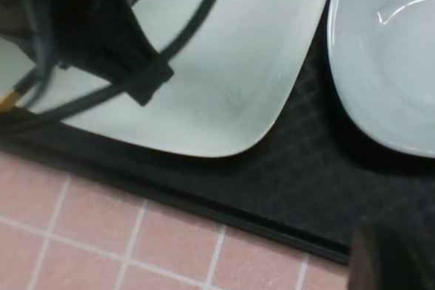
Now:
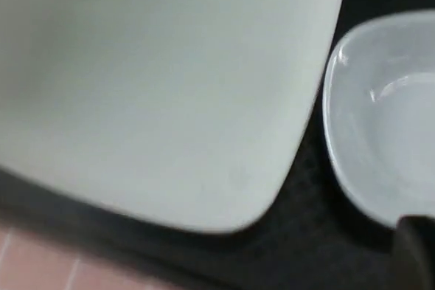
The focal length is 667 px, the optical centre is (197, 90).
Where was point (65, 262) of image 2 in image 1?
[54, 185]
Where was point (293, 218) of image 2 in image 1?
[292, 145]
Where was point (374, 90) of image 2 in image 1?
[382, 12]
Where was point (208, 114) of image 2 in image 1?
[204, 35]
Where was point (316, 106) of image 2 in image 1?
[320, 31]
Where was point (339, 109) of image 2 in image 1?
[344, 33]
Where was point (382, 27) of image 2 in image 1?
out of view
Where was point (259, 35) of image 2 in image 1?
out of view
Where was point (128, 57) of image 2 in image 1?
out of view
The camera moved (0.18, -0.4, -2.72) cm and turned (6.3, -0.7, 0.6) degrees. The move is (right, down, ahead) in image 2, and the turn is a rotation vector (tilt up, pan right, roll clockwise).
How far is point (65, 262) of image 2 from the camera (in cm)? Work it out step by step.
In image 1: (54, 185)
Lens distortion: small
With the camera's turn undone = (54, 185) rotated by (-6.3, 0.7, -0.6) degrees = (61, 262)
Parallax in x = 61 - 65 = -4 px, too small to triangulate
Estimated depth ≈ 42.3 cm
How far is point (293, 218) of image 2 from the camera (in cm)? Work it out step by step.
In image 1: (292, 145)
Lens distortion: small
With the camera's turn undone = (292, 145) rotated by (-6.3, 0.7, -0.6) degrees = (303, 219)
Parallax in x = 303 - 293 = 10 px
Pixels from centre = 303 - 197 = 106 px
Depth = (focal length × move right - pixels from centre × move ahead) / parallax = (667 × 0.18 - 106 × (-2.72)) / 10 = (120.06 - (-288.32)) / 10 = 408.38 / 10 = 40.8 cm
